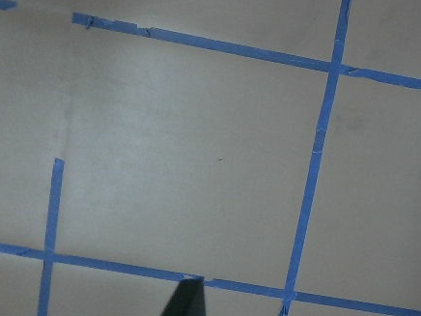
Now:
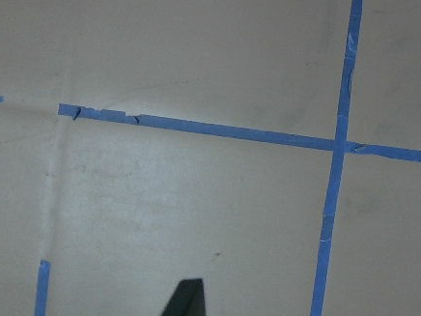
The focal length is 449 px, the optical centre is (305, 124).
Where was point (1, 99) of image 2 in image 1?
[14, 4]
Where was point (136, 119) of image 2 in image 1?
[147, 31]
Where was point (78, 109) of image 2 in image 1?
[91, 19]
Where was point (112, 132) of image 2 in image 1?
[124, 43]
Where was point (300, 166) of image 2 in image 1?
[298, 85]
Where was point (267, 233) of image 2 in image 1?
[265, 143]
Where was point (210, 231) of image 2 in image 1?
[214, 139]
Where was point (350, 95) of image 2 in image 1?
[348, 21]
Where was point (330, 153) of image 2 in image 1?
[326, 74]
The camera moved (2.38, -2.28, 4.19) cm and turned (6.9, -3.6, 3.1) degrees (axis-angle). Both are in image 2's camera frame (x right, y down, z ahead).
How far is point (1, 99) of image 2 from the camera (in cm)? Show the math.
Same point in image 1: (14, 4)
Lens distortion: small
Corrected for the turn = (14, 4) rotated by (-6.9, 3.6, -3.1) degrees = (54, 78)
Parallax in x = 54 - 1 = 53 px
Pixels from centre = 54 - 305 = -251 px
Depth = (focal length · move right - pixels from centre · move ahead) / parallax = (449 · 2.38 - (-251) · 4.19) / 53 = (1068.62 - (-1051.69)) / 53 = 2120.31 / 53 = 40.0 cm
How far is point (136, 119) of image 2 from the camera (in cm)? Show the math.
Same point in image 1: (147, 31)
Lens distortion: small
Corrected for the turn = (147, 31) rotated by (-6.9, 3.6, -3.1) degrees = (177, 95)
Parallax in x = 177 - 136 = 41 px
Pixels from centre = 177 - 305 = -128 px
Depth = (focal length · move right - pixels from centre · move ahead) / parallax = (449 · 2.38 - (-128) · 4.19) / 41 = (1068.62 - (-536.32)) / 41 = 1604.94 / 41 = 39.1 cm
